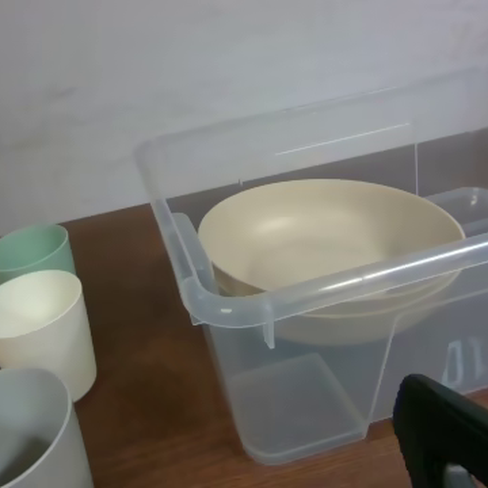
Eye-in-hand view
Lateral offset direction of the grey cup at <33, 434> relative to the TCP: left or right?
left
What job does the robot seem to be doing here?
It seems to be sorting or packing tableware, with bowls in a clear plastic bin.
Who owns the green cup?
The photo can't tell me who owns it.
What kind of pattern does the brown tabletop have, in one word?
Woodgrain
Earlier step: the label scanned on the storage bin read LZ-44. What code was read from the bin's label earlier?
LZ-44
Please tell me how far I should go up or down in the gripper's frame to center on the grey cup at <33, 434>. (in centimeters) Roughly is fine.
down 14 cm
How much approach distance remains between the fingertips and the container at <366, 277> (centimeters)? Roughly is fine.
8 cm
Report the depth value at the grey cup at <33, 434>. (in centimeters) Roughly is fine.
26 cm
